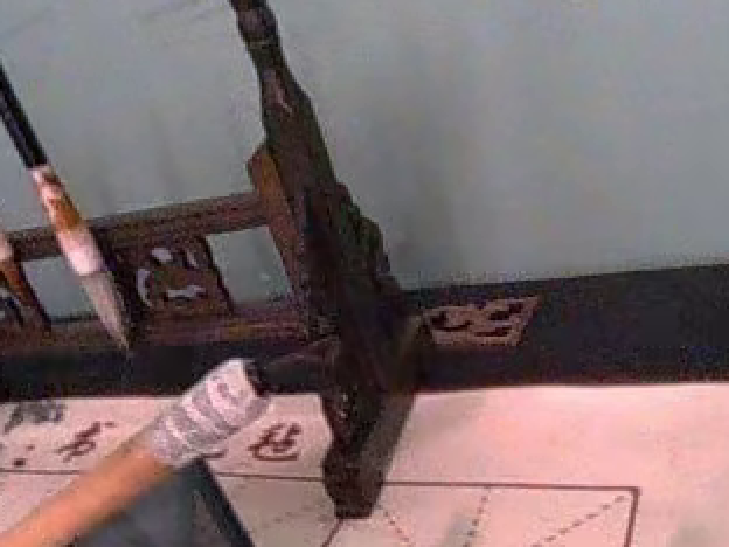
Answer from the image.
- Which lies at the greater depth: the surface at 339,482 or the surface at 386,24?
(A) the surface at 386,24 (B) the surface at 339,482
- (A)
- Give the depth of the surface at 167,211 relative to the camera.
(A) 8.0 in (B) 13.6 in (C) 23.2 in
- (B)
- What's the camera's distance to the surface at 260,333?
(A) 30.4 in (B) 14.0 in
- (B)
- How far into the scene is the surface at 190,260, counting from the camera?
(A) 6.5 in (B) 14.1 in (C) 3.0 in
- (B)
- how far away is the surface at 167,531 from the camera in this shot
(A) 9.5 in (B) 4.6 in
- (A)
